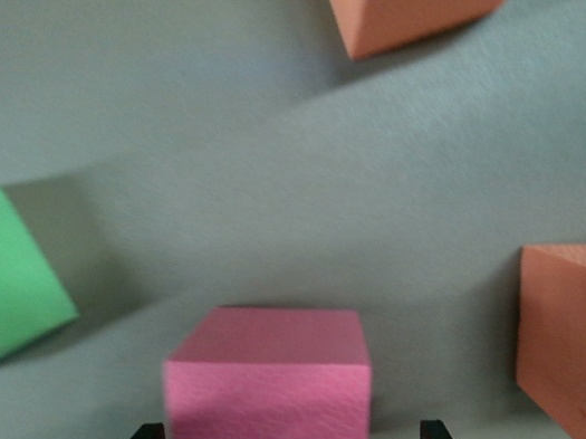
**Question:** Suppose the green block at (16, 301) is slid to the right in the camera's view while the gripper stays still. Relative to the gripper, is the green block at (16, 301) moving away from it or toward it?
**Answer:** Toward it

**Question:** If pixel rows were numbered from the bottom of the photo upward, which of the red block at (267, 388) or the green block at (16, 301) would sit on a lower-numbered row?
**Answer:** The red block

**Question:** If the photo is cropped starting at the upper edge, would the green block at (16, 301) be removed before the red block at (267, 388)?
**Answer:** Yes

**Question:** To push the red block at (267, 388) toward the green block at (16, 301), which side of the red block at (267, 388) does my hand go on, left or right, from the camera's view?
**Answer:** Right

